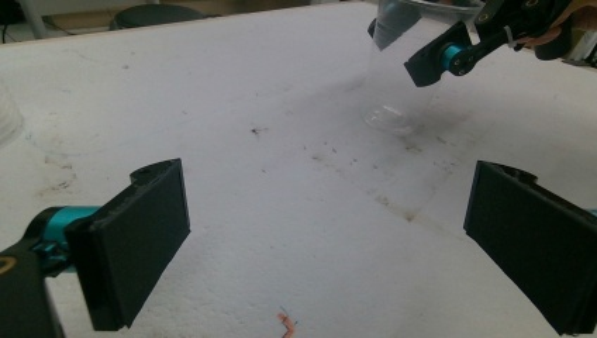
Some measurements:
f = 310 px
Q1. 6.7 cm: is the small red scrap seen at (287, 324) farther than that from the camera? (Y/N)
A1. Y

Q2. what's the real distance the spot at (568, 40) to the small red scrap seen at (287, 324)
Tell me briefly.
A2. My estimate is 24.7 cm.

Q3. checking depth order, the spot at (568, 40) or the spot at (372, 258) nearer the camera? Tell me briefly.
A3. The closer one is the spot at (372, 258).

